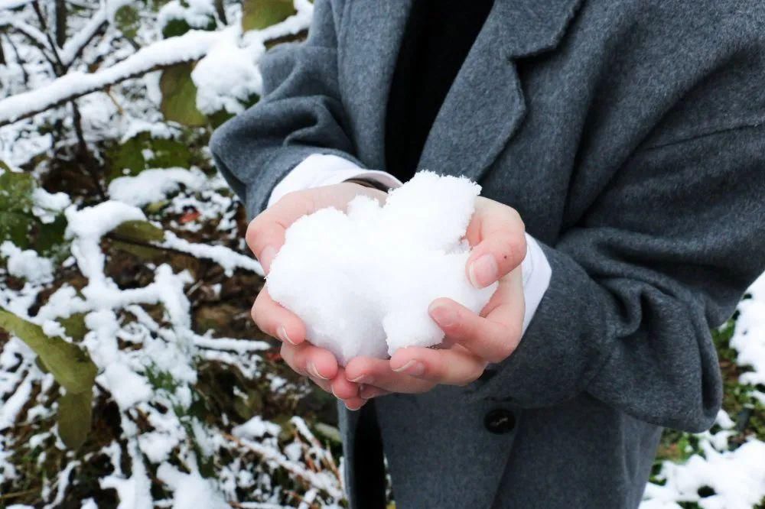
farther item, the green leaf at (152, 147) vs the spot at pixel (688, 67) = the green leaf at (152, 147)
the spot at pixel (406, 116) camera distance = 21.5 inches
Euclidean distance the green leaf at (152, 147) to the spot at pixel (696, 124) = 21.6 inches
